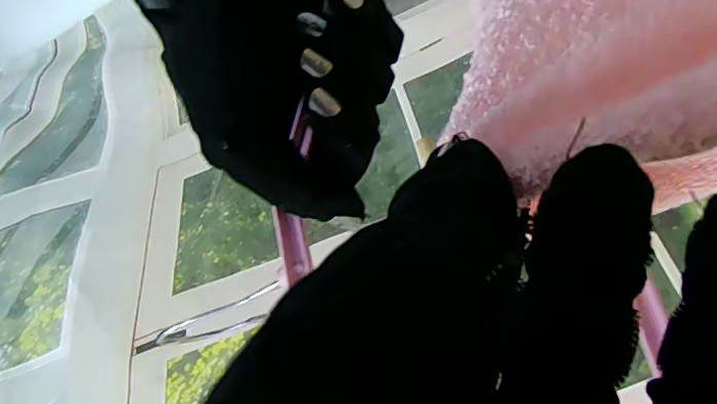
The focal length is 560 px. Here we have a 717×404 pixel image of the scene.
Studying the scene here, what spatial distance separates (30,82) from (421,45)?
78.8 cm

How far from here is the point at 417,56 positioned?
34.10 inches

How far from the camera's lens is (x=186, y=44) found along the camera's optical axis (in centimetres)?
22.3

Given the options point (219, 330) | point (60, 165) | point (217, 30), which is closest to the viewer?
point (217, 30)

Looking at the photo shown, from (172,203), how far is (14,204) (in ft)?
1.007

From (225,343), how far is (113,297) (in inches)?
8.00

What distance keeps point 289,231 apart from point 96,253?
0.727 metres

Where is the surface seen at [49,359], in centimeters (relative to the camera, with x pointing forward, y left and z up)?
(82.0, 39.7, -20.8)

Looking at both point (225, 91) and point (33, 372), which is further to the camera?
point (33, 372)

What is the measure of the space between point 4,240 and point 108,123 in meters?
0.238

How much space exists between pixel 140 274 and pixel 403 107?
1.425ft

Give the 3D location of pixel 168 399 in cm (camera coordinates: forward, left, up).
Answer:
(72.1, 22.2, -23.7)

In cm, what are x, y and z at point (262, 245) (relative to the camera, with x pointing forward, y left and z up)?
(78.8, 12.3, -5.9)

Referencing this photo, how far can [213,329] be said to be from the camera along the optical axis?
29.47 inches

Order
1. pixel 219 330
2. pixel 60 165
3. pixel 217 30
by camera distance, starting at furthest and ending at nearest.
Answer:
1. pixel 60 165
2. pixel 219 330
3. pixel 217 30

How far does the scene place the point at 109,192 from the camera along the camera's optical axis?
943mm

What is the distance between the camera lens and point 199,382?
2.345 ft

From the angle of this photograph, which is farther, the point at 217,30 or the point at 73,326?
the point at 73,326

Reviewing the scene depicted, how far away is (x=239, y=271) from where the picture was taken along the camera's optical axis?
2.562 ft

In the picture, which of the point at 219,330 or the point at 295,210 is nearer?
the point at 295,210

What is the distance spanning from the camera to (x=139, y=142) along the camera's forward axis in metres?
0.979

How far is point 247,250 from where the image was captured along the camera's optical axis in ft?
2.606

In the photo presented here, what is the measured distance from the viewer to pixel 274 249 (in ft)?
2.555
